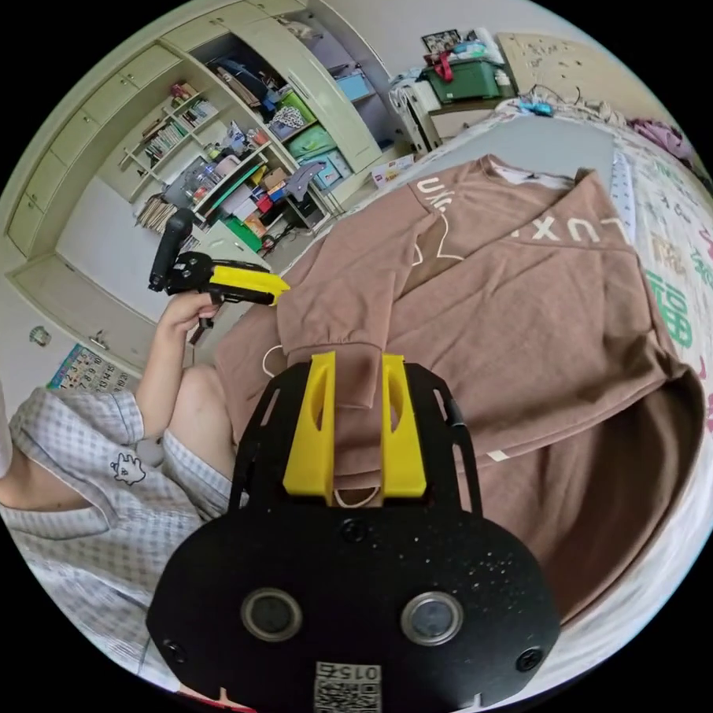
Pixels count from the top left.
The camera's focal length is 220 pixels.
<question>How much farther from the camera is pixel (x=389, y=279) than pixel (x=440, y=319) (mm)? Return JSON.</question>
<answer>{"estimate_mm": 71}</answer>
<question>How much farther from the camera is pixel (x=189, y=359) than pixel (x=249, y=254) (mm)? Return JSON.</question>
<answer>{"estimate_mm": 438}</answer>
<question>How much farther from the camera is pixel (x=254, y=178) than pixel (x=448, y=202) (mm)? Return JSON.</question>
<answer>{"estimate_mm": 1804}</answer>
